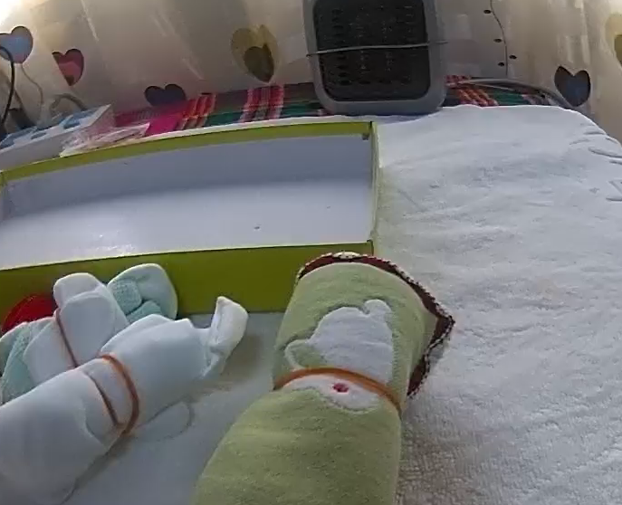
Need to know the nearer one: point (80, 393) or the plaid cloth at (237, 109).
point (80, 393)
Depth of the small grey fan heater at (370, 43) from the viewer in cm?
44.9 centimeters
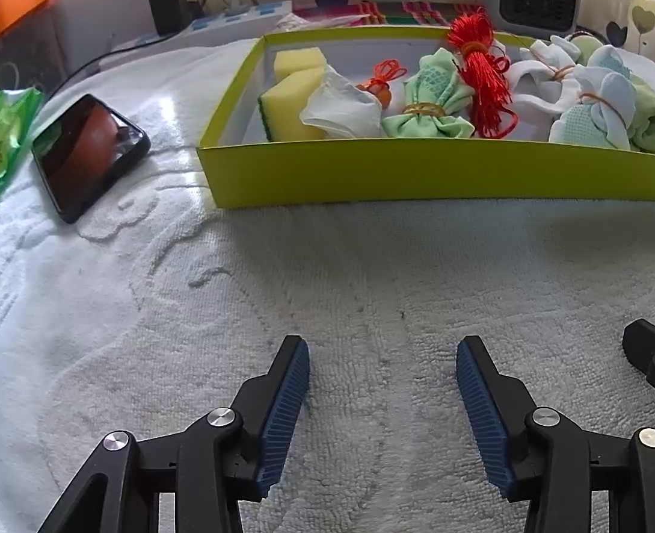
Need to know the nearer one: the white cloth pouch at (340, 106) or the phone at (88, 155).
the white cloth pouch
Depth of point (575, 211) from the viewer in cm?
15.0 centimeters
